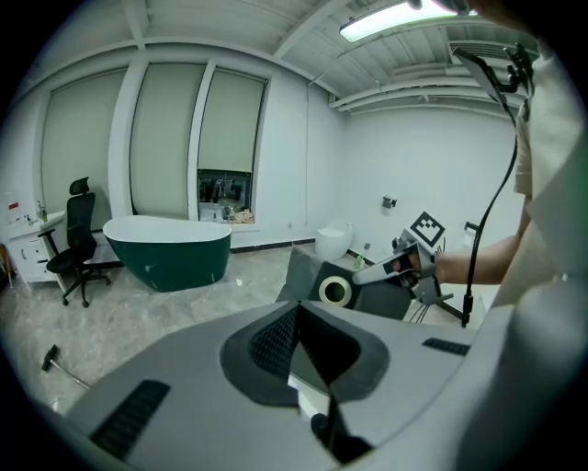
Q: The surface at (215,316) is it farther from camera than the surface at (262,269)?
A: no
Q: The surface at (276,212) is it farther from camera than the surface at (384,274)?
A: yes
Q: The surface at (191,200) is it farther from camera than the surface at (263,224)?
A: no
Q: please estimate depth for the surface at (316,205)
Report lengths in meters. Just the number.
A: 2.41
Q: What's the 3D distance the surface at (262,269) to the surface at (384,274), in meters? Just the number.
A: 1.60
